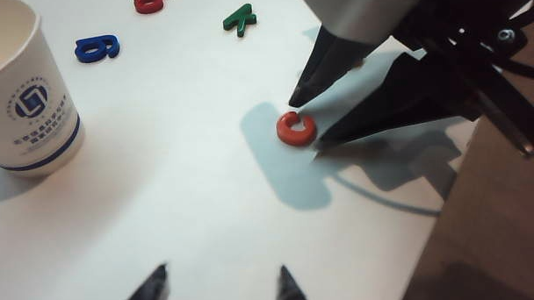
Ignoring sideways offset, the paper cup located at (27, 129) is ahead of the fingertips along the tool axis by 11.3 centimetres.
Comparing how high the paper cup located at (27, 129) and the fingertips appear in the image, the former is higher.
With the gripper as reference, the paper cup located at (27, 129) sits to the left.
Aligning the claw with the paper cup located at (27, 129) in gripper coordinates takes 11.2 centimetres left and 2.4 centimetres down.
